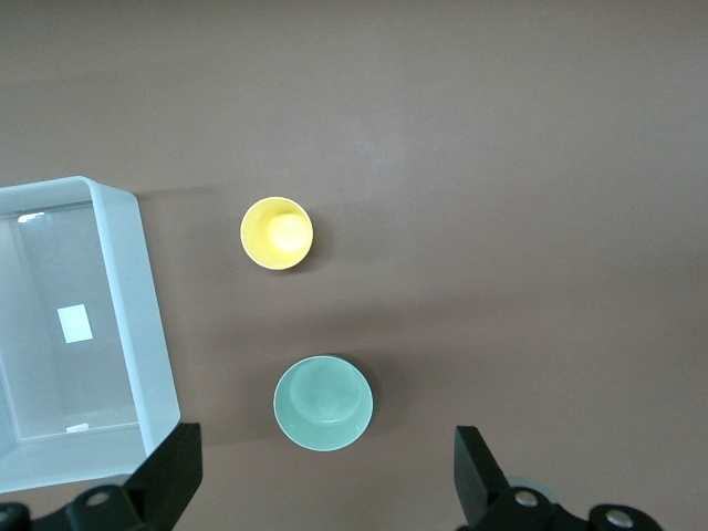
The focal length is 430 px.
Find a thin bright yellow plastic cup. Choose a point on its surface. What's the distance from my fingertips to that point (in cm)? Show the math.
Where the fingertips would meet: at (330, 432), depth ≈ 16.4 cm
Thin bright yellow plastic cup: at (277, 226), depth ≈ 53.0 cm
Forward = object depth - fingertip depth = 53.0 - 16.4 = 36.6 cm
Right of the fingertips ≈ -8.9 cm
Down from the fingertips ≈ -11.7 cm
Distance = √(forward² + right² + down²) = √(36.6² + (-8.9)² + (-11.7)²) = 39.4 cm
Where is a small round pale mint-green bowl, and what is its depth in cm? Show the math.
Location: (323, 401)
Edges: (273, 403), (372, 403)
Size in pixels = 372 - 273 = 99 px
Actual size ≈ 12.3 cm
Depth = focal length · actual size / size in pixels = 430 · 12.3 / 99 = 53.4 cm
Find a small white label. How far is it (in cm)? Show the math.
Location: (72, 315)
Edges: (70, 307), (79, 341)
Size in pixels = √((79 - 70)² + (341 - 307)²) = 35 px
Actual size ≈ 4.6 cm
Depth = focal length · actual size / size in pixels = 430 · 4.6 / 35 = 56.5 cm
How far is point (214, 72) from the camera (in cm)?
50.6
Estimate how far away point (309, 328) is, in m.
0.552
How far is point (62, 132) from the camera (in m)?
0.514
